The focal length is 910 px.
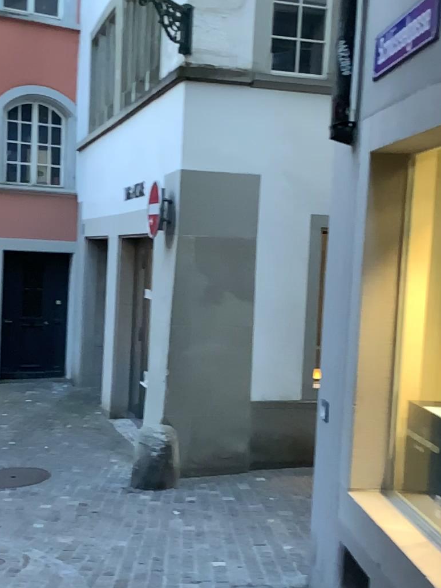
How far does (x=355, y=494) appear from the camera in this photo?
4.61 m

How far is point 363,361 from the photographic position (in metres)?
4.75

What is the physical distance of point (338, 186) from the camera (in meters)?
4.86

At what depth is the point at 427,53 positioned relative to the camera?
366 centimetres

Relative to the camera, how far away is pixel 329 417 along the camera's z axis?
4796mm

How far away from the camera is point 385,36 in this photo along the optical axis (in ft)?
13.7
